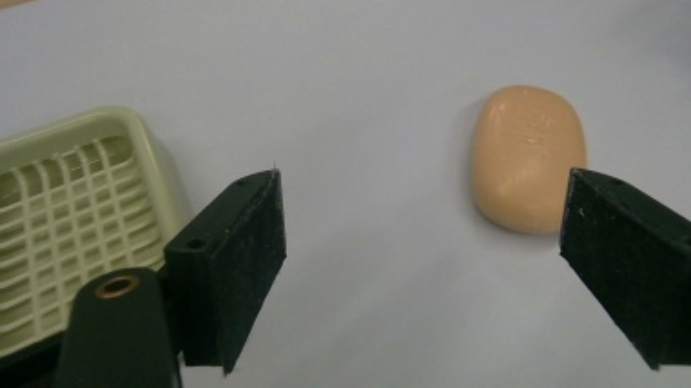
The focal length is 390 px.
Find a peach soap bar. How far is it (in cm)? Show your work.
Position in the image: (528, 147)
Opposite edges: (472, 159), (584, 159)
Size in pixels = 584 - 472 = 112 px
Physical size ≈ 5.5 cm
Depth = focal length · physical size / size in pixels = 390 · 5.5 / 112 = 19.2 cm
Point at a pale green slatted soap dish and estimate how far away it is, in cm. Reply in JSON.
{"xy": [93, 205], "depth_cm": 17.6}
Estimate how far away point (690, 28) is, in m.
0.292
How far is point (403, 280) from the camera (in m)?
0.177
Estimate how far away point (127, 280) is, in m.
0.065
